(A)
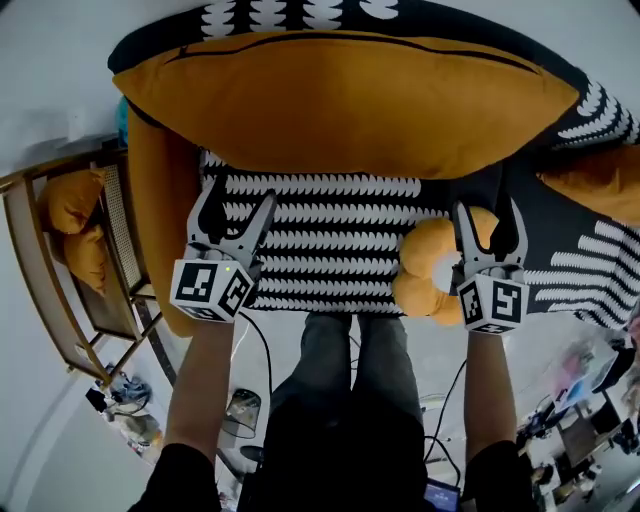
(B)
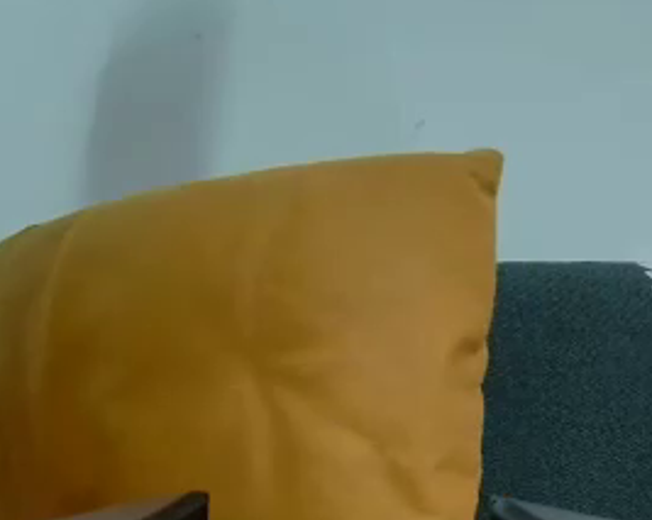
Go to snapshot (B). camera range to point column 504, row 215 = 11.4 inches.
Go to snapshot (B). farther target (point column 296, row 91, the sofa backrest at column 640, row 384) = Point column 296, row 91.
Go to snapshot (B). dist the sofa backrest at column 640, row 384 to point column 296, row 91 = 15.1 inches.
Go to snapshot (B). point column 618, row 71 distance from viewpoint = 9.9 inches.
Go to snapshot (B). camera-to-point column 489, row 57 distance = 11.4 inches.
